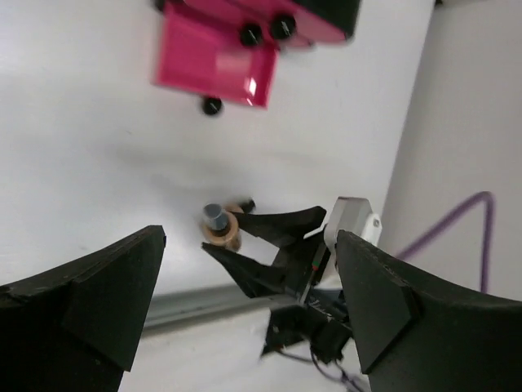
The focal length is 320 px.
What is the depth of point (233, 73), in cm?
47.4
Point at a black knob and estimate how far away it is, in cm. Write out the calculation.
Position in the image: (283, 26)
Edges: (270, 27), (295, 27)
Size in pixels = 295 - 270 = 25 px
Physical size ≈ 2.6 cm
Depth = focal length × physical size / size in pixels = 320 × 2.6 / 25 = 33.3 cm
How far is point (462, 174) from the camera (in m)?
0.746
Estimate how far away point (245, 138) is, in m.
0.525
